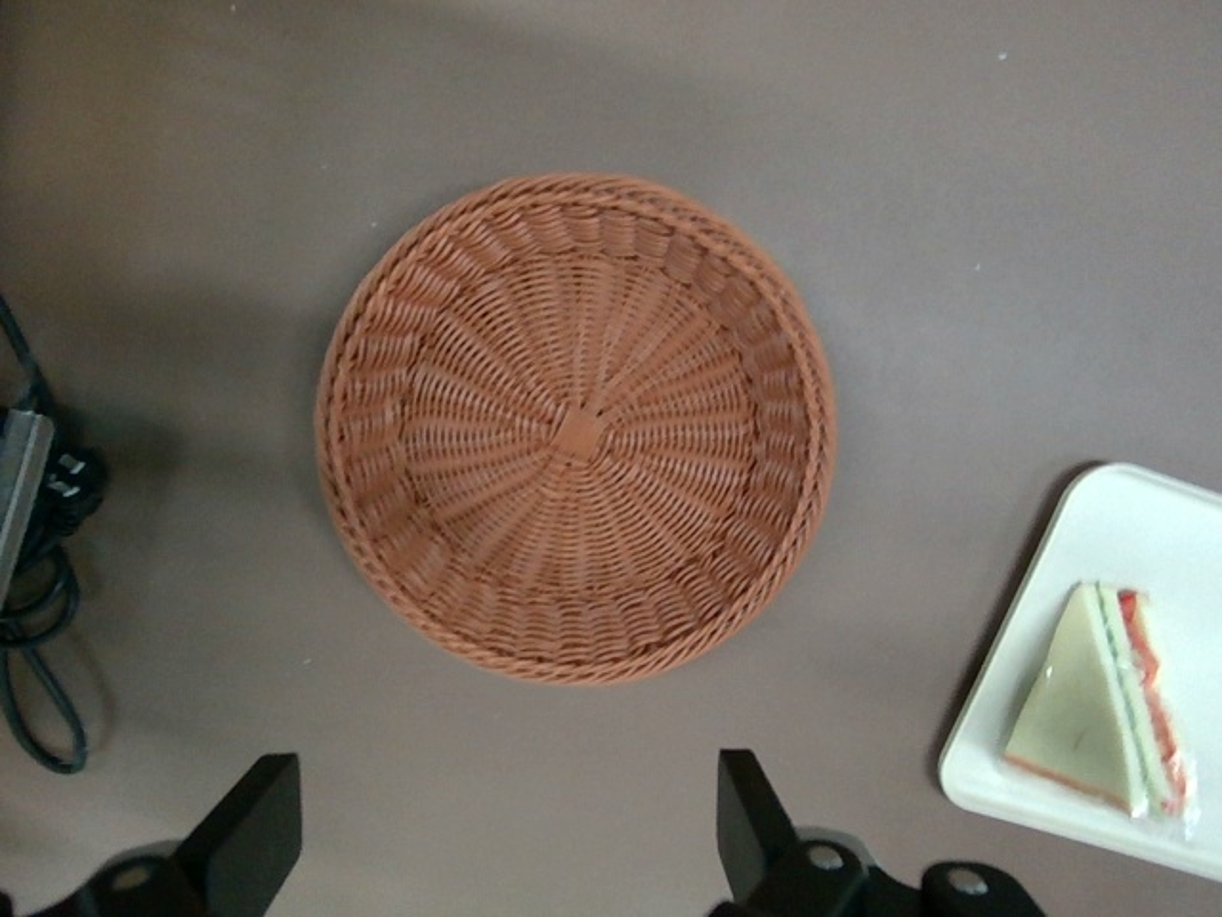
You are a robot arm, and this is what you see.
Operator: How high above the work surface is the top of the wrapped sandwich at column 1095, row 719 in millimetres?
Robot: 91 mm
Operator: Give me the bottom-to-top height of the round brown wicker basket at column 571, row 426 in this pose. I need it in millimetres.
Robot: 59 mm
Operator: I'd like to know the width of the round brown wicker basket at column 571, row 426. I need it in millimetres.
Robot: 289 mm
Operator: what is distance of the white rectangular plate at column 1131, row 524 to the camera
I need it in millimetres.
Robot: 493 mm
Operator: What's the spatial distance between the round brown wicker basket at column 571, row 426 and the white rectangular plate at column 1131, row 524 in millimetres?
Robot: 380 mm
